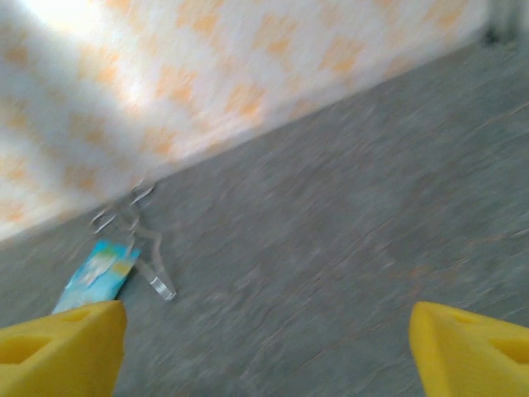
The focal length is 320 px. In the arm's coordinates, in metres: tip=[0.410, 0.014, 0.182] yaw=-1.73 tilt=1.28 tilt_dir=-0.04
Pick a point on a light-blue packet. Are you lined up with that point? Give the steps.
Light-blue packet: at (100, 277)
Going straight down, the gripper lands: below the image
Error right in the image ≈ -0.258 m
Error up in the image ≈ 0.152 m
Image right, in the arm's axes = (cos(yaw), sin(yaw)) = (cos(-1.73), sin(-1.73)) = (-0.159, -0.987)
Image up, in the arm's axes = (-sin(yaw), cos(yaw)) = (0.987, -0.159)
Move = error right · image right + error up · image up = -0.258 · (-0.159, -0.987) + 0.152 · (0.987, -0.159) = (0.191, 0.230) m
Target = tip + move = (0.410, 0.014) + (0.191, 0.230) = (0.601, 0.244) m
Distance to move = √(0.191² + 0.230²) = 0.299 m
Lined up (within 0.02 m)? 0.299 ≥ 0.02, so no
